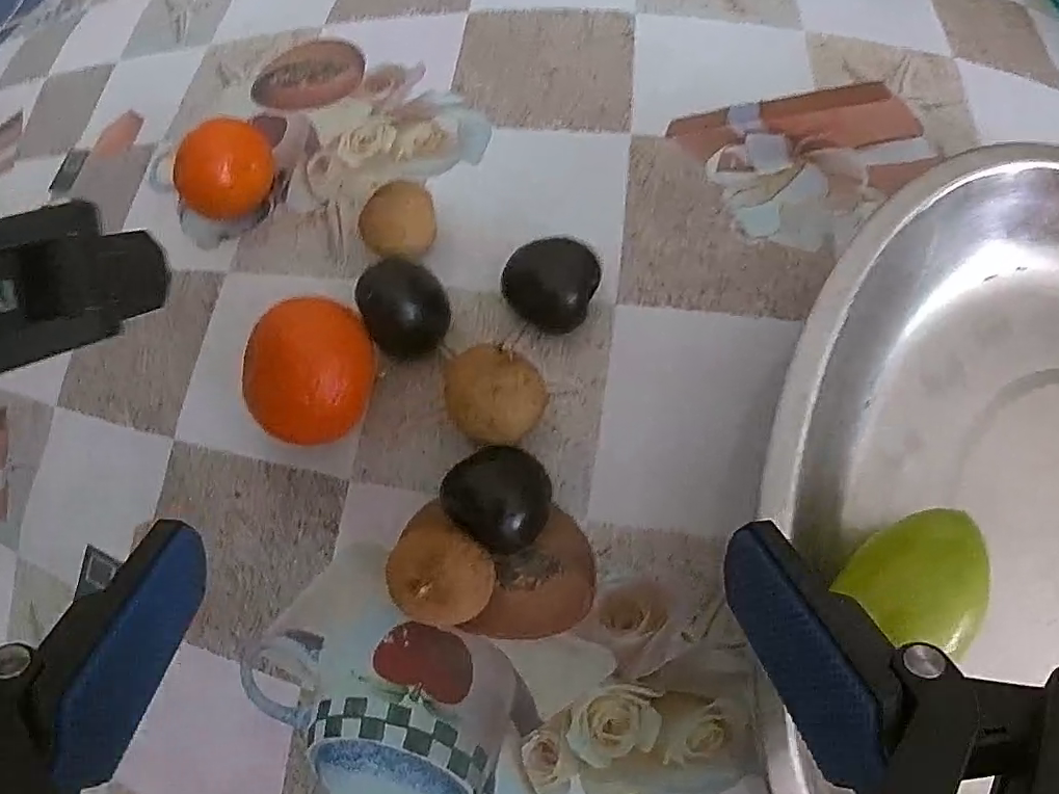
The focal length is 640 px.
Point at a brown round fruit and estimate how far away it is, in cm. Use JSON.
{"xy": [495, 389], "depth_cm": 15.4}
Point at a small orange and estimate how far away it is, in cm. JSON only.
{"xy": [310, 361], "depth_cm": 15.4}
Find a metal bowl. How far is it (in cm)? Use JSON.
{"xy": [1003, 347], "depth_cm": 14.0}
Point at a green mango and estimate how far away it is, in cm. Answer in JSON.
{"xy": [917, 577], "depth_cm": 10.4}
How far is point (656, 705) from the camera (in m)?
0.14
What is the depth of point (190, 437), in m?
0.19
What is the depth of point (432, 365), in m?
0.18
